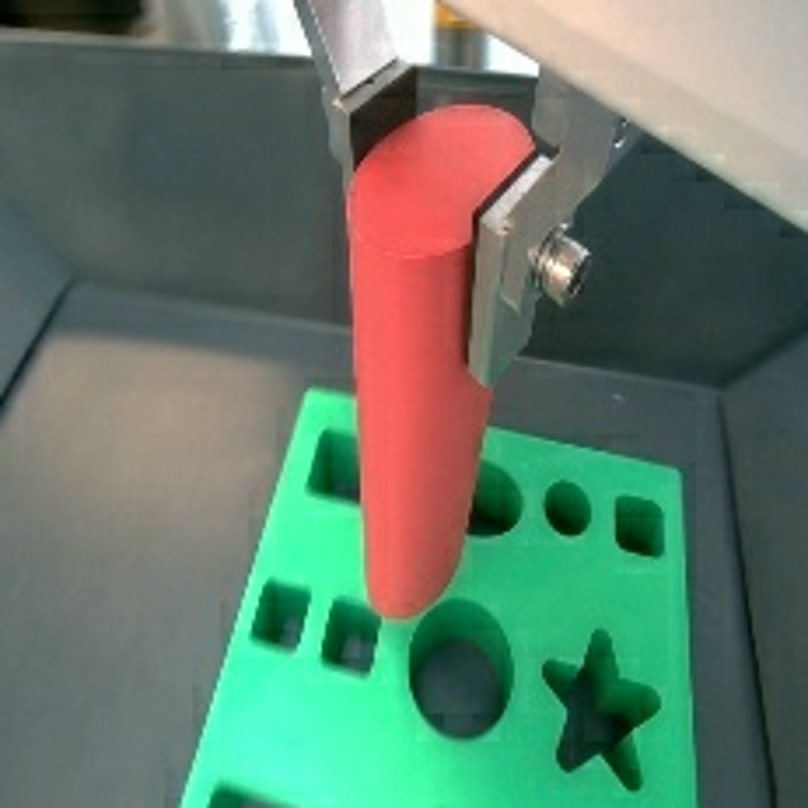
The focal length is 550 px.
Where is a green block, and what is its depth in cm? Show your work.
Location: (571, 585)
Edge pixels: (239, 622), (687, 622)
Apparent span = 687 - 239 = 448 px
True span ≈ 23.3 cm
Depth = focal length × true span / apparent span = 550 × 23.3 / 448 = 28.6 cm
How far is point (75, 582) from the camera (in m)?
0.35
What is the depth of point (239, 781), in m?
0.25
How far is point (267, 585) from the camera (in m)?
0.30
